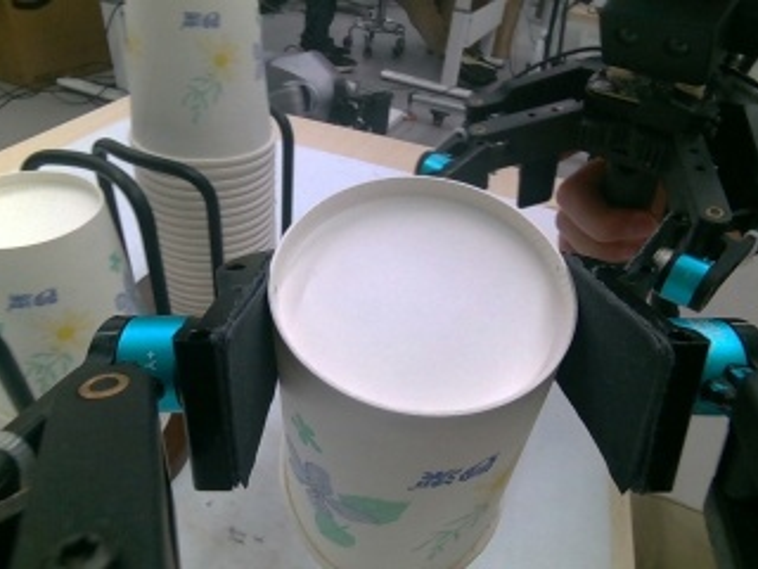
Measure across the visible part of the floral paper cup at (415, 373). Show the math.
Real span ≈ 4.5 cm
Endpoints: (280, 373), (550, 373)
Apparent span = 550 - 280 = 270 px
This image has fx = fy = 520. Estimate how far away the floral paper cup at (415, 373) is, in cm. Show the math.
Distance from the camera = focal length × real span / apparent span = 520 × 4.5 / 270 = 8.7 cm
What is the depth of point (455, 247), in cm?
10.0
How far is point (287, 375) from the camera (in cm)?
9.0
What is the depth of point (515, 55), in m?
3.19
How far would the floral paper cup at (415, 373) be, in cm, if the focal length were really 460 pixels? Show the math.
Distance from the camera = focal length × real span / apparent span = 460 × 4.5 / 270 = 7.7 cm
